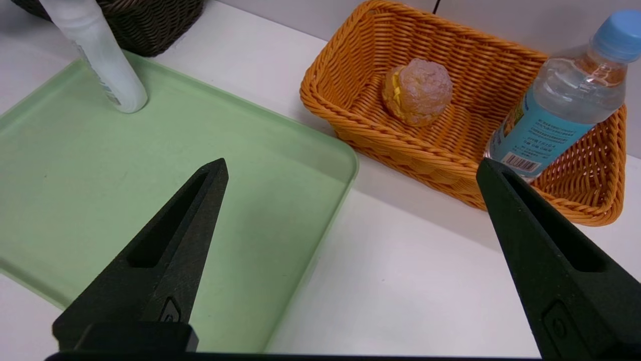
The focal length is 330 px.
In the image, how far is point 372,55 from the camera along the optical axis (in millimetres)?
405

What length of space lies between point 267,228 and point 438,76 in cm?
24.0

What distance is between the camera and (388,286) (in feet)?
0.990

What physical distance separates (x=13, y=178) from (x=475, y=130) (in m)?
0.509

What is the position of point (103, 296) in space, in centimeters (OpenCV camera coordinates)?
(-4.4, 2.3, 6.4)

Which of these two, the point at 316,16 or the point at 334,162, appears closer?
the point at 334,162

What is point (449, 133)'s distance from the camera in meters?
0.389

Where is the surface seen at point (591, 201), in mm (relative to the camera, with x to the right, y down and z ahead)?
(229, 16, 275)

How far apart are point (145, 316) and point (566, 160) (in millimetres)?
401

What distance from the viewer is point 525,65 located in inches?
14.03

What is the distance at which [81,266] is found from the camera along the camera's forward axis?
0.953 feet

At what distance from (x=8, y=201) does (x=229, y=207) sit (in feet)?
0.707

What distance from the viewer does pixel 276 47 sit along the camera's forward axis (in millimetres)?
458

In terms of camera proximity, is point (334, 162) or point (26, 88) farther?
point (26, 88)

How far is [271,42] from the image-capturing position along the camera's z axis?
46.4 cm

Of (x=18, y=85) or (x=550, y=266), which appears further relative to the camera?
(x=18, y=85)

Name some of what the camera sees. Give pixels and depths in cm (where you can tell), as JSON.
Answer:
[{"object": "green tray", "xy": [150, 166], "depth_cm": 34.6}, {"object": "water bottle", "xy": [561, 100]}, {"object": "round pastry", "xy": [416, 92], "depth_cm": 34.6}, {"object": "white squeeze bottle", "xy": [98, 55], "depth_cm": 31.0}]

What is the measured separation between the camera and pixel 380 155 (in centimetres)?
35.3
